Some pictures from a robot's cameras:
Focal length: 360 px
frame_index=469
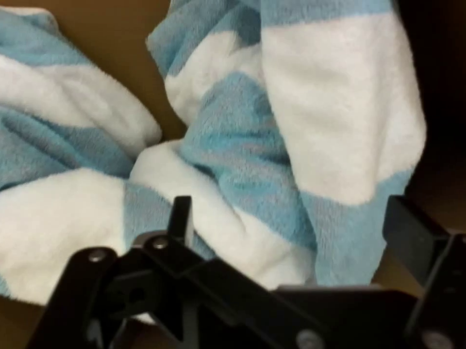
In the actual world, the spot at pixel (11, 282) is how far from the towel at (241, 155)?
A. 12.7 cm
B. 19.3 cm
B.
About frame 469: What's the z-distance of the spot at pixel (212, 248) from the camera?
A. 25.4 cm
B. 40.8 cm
A.
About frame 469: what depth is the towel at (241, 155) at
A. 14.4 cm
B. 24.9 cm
B.
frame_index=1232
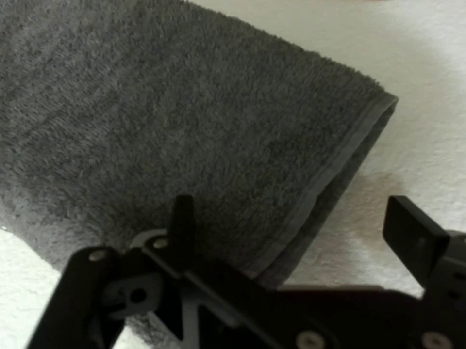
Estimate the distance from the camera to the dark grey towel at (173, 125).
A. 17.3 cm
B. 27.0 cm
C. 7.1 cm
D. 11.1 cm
A.
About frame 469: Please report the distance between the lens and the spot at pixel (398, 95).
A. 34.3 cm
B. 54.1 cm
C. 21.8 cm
C.
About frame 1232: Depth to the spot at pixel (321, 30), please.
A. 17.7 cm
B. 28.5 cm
B.
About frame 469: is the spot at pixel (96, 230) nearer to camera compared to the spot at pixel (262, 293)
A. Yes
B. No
B.
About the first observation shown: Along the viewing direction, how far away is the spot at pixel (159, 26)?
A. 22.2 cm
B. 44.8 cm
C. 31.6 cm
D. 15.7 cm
C.
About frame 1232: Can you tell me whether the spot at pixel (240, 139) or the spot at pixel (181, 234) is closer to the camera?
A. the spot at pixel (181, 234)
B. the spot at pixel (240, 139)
A.
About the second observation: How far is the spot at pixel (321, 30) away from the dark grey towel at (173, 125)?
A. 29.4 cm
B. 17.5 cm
B.
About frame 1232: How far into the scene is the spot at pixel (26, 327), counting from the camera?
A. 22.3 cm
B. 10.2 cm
A.
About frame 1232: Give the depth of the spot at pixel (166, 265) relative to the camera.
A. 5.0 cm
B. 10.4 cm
B.
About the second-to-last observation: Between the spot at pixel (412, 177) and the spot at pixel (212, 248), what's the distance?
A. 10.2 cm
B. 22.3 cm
B.
